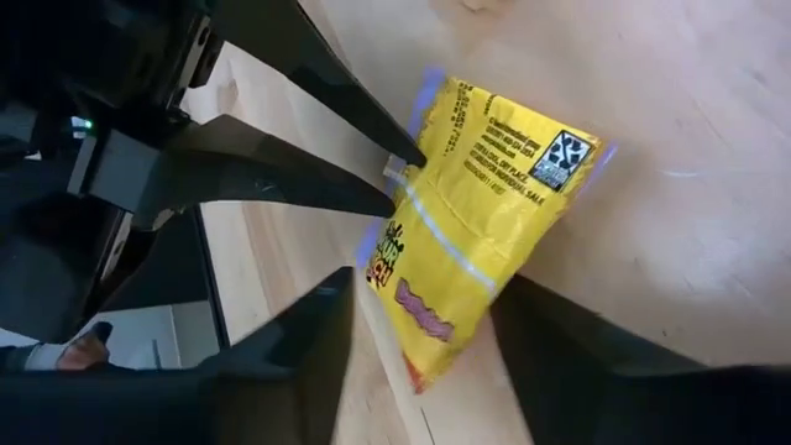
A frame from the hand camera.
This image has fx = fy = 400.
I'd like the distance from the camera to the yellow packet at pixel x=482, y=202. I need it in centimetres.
10 centimetres.

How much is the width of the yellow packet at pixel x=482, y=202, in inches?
3 inches.

